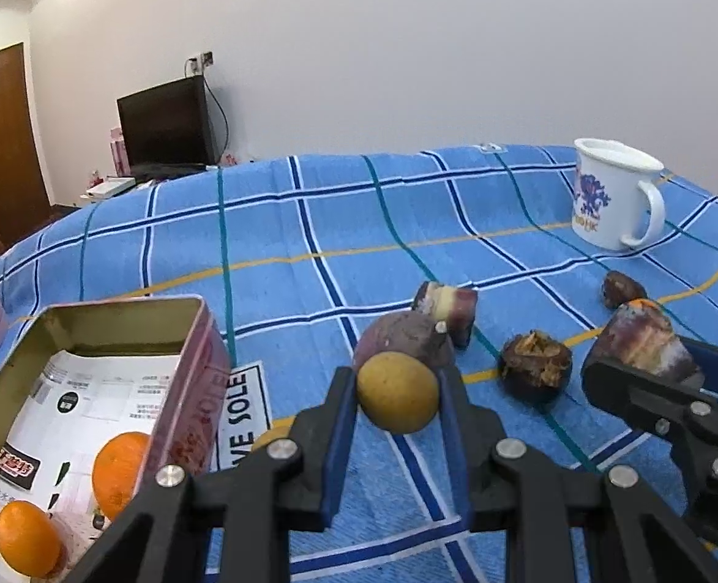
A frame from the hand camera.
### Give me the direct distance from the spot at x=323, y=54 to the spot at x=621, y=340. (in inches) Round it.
around 58 inches

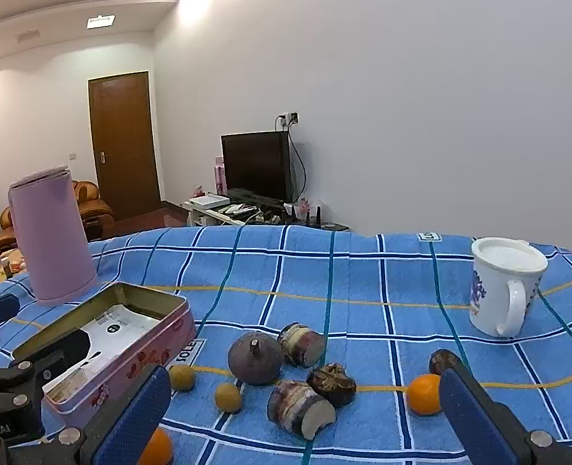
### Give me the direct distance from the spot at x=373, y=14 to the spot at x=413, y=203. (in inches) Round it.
around 38 inches

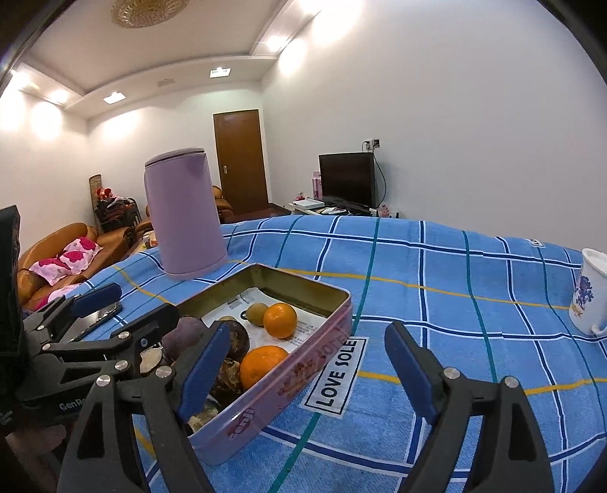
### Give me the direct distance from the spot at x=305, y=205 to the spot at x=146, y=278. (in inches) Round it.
around 79 inches

